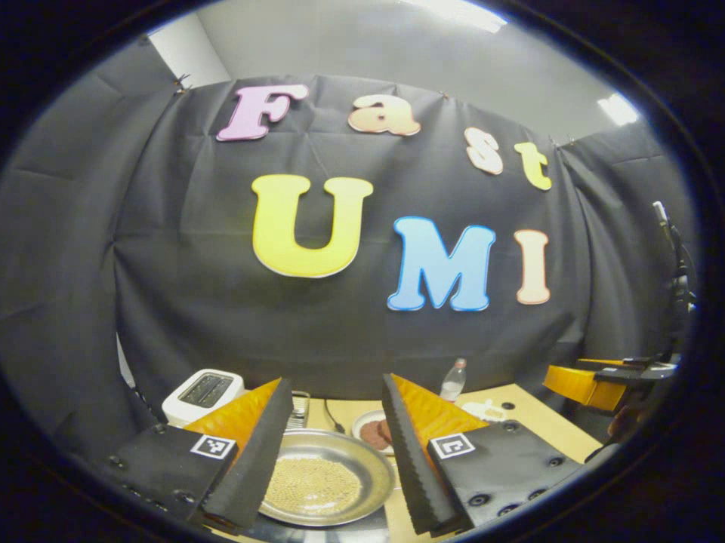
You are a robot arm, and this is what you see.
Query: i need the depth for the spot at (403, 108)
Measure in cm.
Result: 74.6 cm
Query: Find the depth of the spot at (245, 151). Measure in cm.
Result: 61.0 cm
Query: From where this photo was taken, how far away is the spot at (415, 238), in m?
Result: 0.681 m
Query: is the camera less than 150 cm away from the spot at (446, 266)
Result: yes
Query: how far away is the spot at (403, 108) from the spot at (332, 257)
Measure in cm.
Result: 75.1 cm
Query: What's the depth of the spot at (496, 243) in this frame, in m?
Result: 0.721 m
